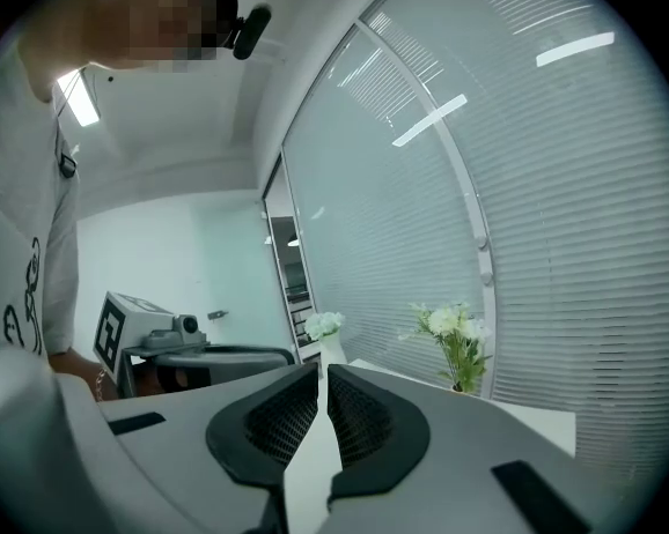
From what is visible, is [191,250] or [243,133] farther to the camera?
[243,133]

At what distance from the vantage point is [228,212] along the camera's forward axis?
1.87 meters

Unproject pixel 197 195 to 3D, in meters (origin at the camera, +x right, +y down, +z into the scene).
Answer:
(-1.665, -0.899, 1.706)

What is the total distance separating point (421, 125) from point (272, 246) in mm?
1937

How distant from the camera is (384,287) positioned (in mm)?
717

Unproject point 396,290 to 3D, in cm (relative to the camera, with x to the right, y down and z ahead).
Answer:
(24.6, 9.3, 66.8)

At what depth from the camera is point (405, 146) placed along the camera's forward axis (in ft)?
1.72

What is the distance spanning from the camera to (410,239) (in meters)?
0.59

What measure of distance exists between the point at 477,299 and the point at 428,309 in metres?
0.17

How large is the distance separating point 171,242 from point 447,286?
240.8 cm

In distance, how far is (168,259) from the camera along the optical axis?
144.6cm

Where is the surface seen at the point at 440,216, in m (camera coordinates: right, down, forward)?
(0.325, -0.156, 0.485)

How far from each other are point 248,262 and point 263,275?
232 millimetres

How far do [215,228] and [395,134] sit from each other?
201.9 centimetres

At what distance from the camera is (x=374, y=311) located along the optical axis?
2.569ft

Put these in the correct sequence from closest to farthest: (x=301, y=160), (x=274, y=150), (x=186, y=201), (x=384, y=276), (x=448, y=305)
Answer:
(x=448, y=305)
(x=384, y=276)
(x=301, y=160)
(x=274, y=150)
(x=186, y=201)

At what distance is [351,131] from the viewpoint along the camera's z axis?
2.313 feet

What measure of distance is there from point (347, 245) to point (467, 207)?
0.56m

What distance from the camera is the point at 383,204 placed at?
65.5 centimetres

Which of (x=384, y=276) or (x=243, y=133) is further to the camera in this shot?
(x=243, y=133)

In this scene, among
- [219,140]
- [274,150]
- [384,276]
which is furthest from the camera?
[219,140]

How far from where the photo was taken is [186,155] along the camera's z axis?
1690 millimetres

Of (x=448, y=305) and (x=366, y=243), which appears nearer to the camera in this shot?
(x=448, y=305)
